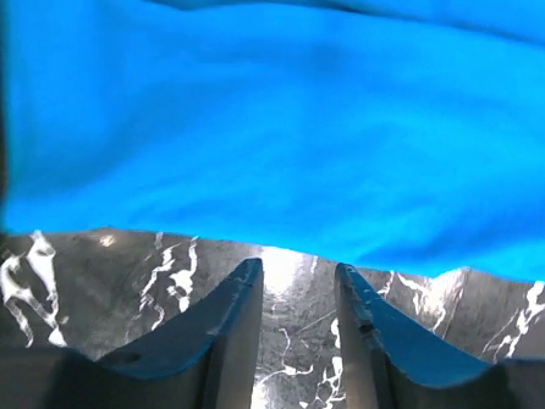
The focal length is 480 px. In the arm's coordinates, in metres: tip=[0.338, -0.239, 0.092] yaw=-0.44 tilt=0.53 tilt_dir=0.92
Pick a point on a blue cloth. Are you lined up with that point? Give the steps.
Blue cloth: at (427, 94)
Going straight down, the gripper lands at: (280, 196)
Offset right in the image ≈ 0.064 m
Offset up in the image ≈ 0.047 m
Image right, in the arm's axes = (cos(yaw), sin(yaw)) = (cos(-0.44), sin(-0.44)) = (0.905, -0.426)
Image up, in the arm's axes = (-sin(yaw), cos(yaw)) = (0.426, 0.905)
Move = offset right × image right + offset up × image up = 0.064 × (0.905, -0.426) + 0.047 × (0.426, 0.905) = (0.078, 0.015) m
Target = tip + move = (0.338, -0.239) + (0.078, 0.015) = (0.416, -0.224) m
Length of the move = √(0.078² + 0.015²) = 0.079 m
Lined up (within 0.02 m)? 0.079 ≥ 0.02, so no
